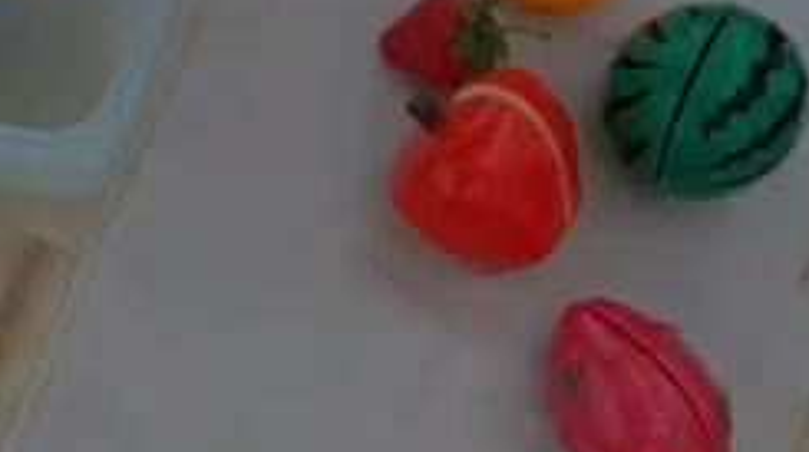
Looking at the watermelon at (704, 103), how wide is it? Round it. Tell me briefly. Something like 6 cm.
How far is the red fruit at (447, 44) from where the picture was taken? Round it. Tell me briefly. 35 cm.
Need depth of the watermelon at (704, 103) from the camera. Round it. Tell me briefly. Depth: 32 cm.
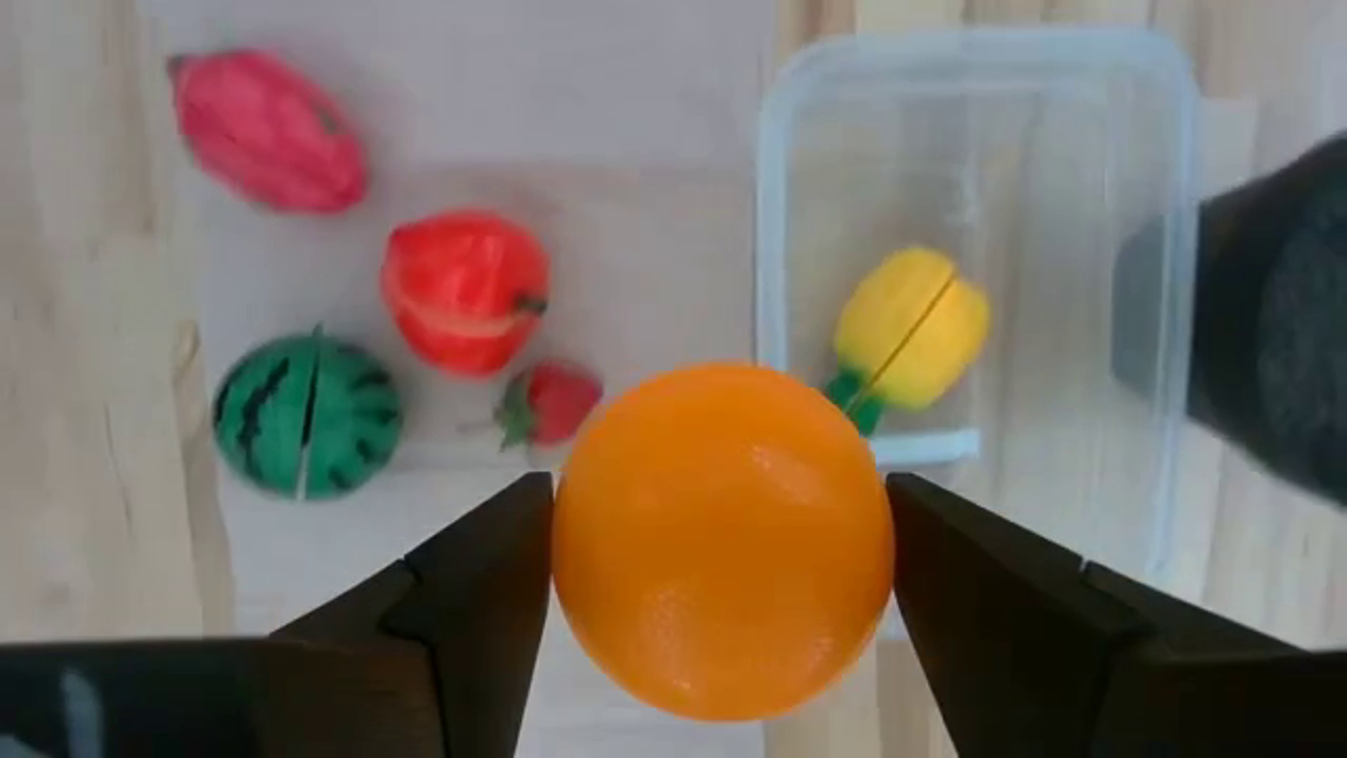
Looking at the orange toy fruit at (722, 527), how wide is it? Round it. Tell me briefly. Something like 5 cm.
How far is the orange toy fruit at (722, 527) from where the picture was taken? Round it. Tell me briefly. 9 cm.
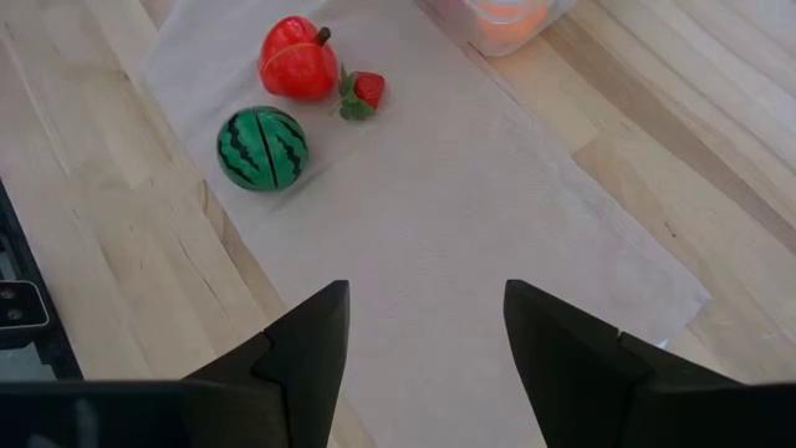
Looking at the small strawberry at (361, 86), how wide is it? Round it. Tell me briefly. Something like 3 cm.
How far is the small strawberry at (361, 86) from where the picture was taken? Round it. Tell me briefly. 30 cm.
